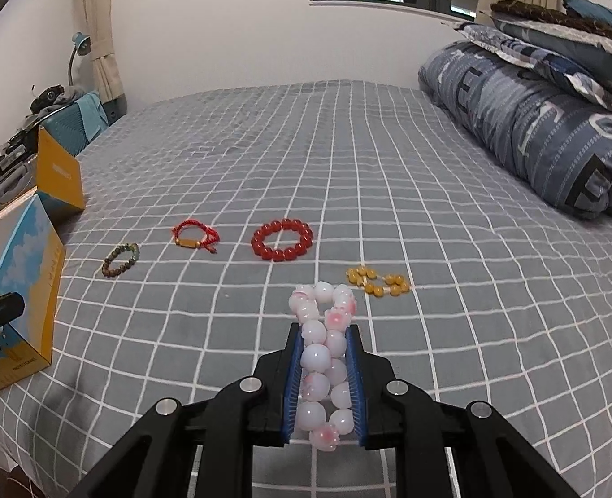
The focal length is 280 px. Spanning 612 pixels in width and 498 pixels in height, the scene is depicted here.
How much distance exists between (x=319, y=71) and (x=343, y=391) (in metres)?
1.20

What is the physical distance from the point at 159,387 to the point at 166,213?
0.982 ft

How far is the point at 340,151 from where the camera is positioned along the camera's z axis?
1.926ft

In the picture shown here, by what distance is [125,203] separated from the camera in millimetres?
458

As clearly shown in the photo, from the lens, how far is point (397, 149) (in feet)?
1.95

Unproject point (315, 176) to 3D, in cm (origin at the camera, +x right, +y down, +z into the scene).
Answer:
(1.7, -13.0, 48.5)

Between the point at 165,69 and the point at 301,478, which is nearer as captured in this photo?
the point at 301,478

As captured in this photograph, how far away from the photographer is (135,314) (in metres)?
0.25

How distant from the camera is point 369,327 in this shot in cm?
23.4

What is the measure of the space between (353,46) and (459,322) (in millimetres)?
1132

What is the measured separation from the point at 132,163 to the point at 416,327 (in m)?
0.81

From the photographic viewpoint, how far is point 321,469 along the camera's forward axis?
14.3 centimetres

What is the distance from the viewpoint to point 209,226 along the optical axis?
370 millimetres

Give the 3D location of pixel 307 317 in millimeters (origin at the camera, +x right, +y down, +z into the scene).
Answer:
(0, 31, 122)

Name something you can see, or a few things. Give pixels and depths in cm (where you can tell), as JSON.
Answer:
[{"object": "folded blue quilt", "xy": [544, 130], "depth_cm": 34.9}, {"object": "pink-white bead bracelet", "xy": [322, 359]}, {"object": "grey checked bedspread", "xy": [410, 175], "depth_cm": 47.9}]

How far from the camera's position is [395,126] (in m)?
0.73

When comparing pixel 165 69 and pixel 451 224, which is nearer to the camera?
pixel 451 224

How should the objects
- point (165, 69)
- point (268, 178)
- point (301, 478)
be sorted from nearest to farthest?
point (301, 478) < point (268, 178) < point (165, 69)
